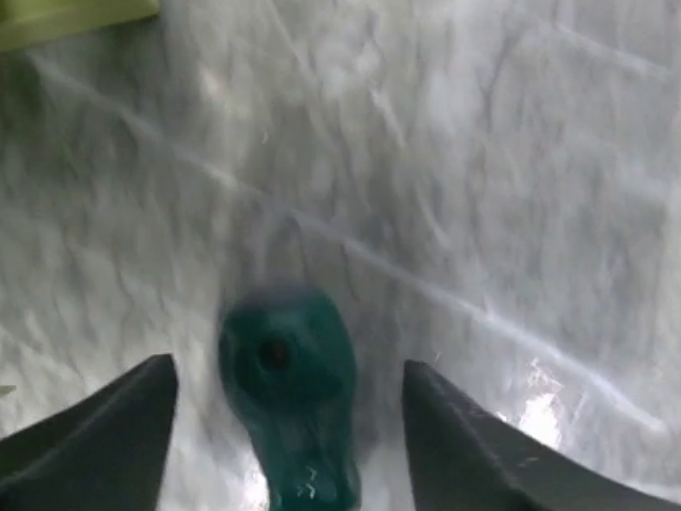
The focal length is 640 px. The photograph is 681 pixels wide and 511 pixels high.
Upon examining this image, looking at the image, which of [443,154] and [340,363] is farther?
[443,154]

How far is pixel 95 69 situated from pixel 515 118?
0.117 metres

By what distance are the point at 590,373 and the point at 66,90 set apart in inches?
6.53

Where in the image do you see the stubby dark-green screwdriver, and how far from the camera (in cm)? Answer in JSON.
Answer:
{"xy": [288, 384], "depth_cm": 14.8}

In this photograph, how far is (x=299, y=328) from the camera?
148 millimetres

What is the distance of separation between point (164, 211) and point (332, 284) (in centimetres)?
5.2

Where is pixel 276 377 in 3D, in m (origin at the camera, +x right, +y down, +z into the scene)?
(-0.015, 0.029, 0.148)

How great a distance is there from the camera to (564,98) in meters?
0.173

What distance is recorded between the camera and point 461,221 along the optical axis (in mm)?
175

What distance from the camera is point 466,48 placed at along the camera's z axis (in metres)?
0.174

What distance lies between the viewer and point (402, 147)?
0.577 feet

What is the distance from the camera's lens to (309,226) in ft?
0.583

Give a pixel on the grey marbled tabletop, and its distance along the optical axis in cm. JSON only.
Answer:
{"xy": [578, 147], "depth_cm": 17.3}

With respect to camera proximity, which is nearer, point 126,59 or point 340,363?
point 340,363

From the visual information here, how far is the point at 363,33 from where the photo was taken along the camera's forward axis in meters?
0.176

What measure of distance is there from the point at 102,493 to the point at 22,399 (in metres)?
0.107

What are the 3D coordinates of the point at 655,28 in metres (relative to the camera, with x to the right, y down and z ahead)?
(0.081, -0.058, 0.171)

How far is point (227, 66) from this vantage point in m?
0.178
